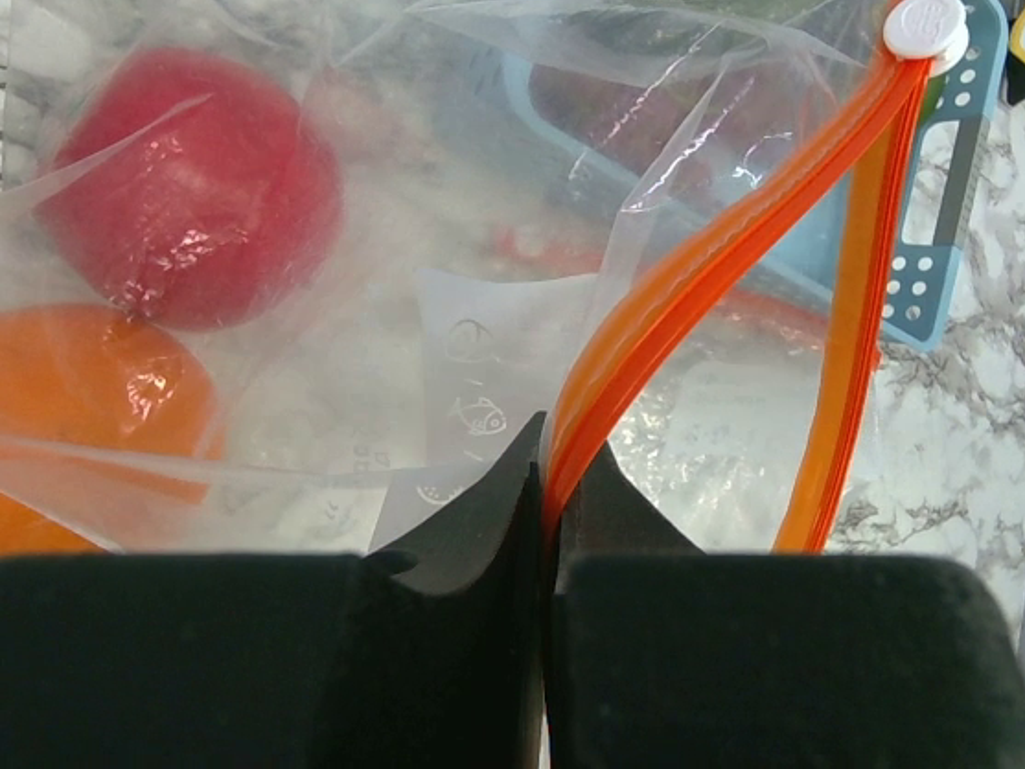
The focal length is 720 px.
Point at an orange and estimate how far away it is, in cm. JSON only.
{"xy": [92, 378], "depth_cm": 22.8}
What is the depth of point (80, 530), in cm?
22.9
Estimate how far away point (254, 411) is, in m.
0.265
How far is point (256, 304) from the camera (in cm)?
25.9
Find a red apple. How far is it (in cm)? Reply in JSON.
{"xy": [207, 208], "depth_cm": 24.2}
